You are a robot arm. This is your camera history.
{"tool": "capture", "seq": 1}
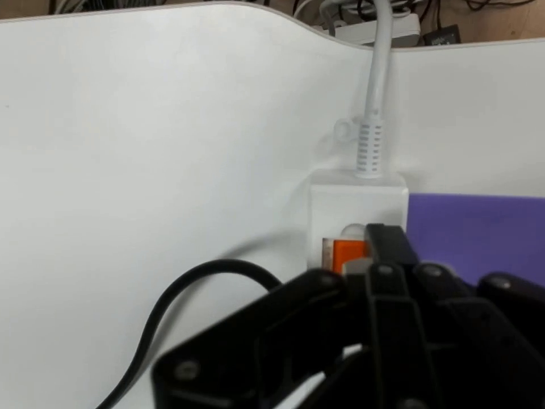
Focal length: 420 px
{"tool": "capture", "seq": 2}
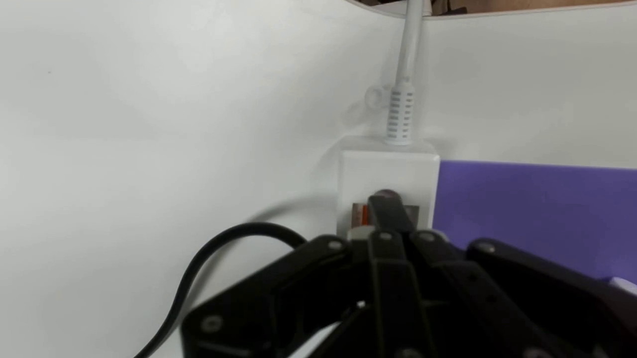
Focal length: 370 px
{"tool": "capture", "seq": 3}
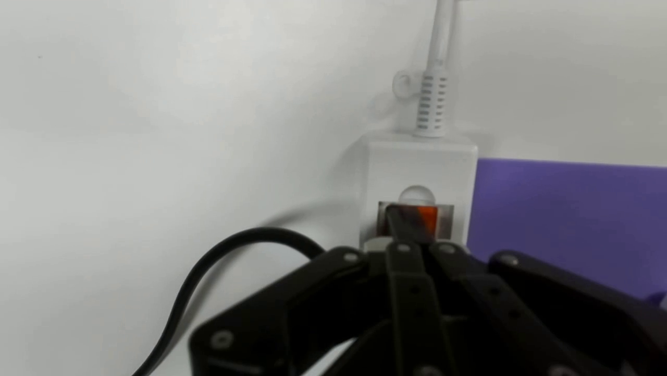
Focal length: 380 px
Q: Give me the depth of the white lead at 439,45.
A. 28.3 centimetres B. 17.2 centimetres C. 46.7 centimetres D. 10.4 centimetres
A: B. 17.2 centimetres
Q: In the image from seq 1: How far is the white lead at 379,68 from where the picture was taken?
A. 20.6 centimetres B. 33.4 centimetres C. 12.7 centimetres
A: A. 20.6 centimetres
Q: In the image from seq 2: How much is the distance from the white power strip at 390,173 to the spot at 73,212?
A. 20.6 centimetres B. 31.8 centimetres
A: A. 20.6 centimetres
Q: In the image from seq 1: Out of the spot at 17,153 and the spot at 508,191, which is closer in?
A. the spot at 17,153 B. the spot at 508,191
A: B. the spot at 508,191
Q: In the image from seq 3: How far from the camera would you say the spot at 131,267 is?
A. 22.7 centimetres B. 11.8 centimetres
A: A. 22.7 centimetres
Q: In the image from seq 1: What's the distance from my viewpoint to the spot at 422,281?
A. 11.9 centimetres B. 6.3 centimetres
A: A. 11.9 centimetres
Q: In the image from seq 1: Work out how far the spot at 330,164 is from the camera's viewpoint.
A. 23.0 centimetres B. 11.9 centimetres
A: A. 23.0 centimetres
